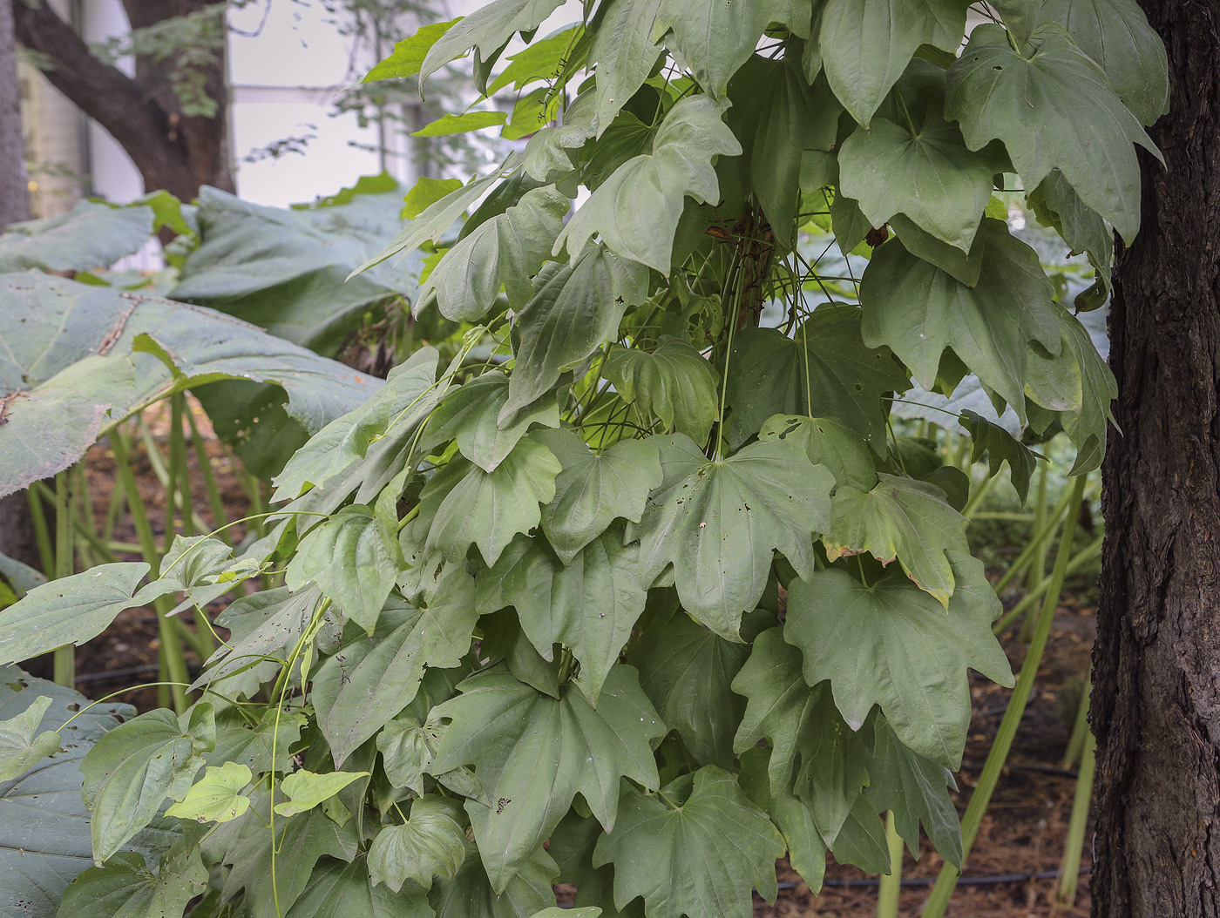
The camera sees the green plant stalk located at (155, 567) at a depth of 1.928 m.
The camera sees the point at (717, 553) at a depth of 0.987 m.
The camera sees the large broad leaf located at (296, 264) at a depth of 2.022 m.
